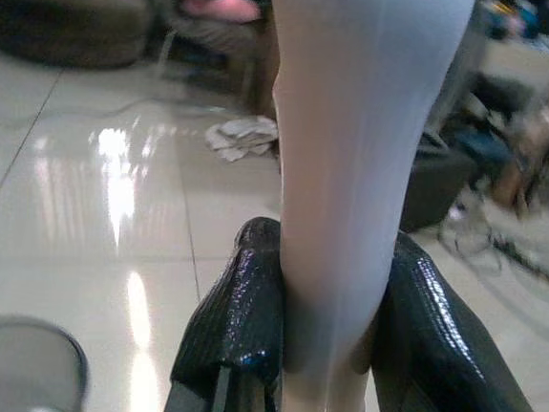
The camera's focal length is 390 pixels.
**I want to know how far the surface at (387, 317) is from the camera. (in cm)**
Around 6.6 cm

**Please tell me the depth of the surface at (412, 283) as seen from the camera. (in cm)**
Around 6.4 cm

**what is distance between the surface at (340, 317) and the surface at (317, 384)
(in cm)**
Around 1.9 cm

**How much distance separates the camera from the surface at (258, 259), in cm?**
Around 6.8 cm

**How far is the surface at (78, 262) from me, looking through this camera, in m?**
Around 0.947 m

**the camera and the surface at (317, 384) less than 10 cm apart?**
Yes

